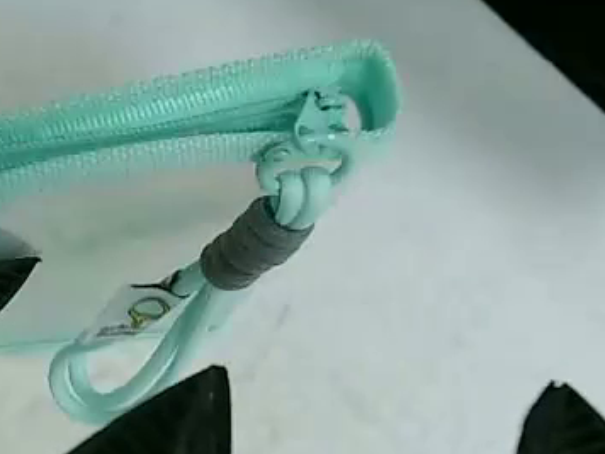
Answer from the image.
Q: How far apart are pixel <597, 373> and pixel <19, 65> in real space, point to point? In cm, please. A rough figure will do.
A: Roughly 34 cm in a straight line.
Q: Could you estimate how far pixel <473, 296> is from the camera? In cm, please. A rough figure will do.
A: 41 cm from the camera.
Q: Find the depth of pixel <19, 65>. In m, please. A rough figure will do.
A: Around 0.39 m.
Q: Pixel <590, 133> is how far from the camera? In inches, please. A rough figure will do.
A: Looks like 19 in.
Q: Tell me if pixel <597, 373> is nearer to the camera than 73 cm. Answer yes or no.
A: yes
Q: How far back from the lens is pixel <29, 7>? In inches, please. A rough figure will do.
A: Roughly 16 in from the viewpoint.
